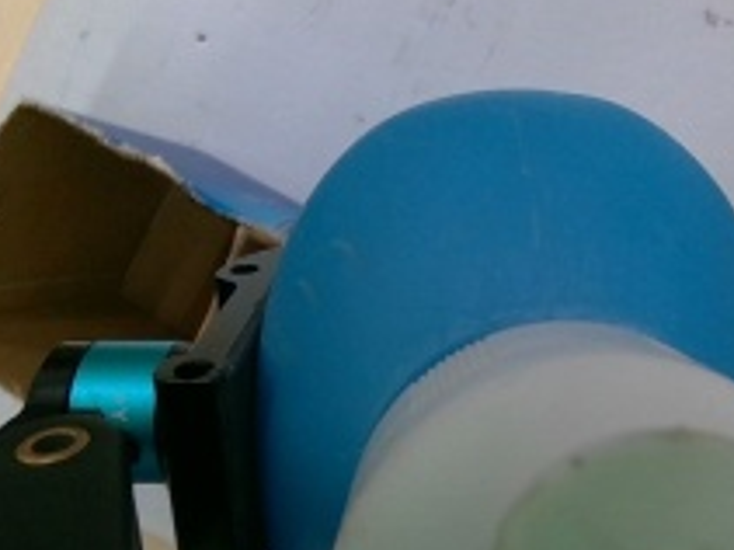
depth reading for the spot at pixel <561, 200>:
8.4cm
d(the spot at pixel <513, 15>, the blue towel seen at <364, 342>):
not in frame
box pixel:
<74, 262>
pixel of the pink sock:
not in the image
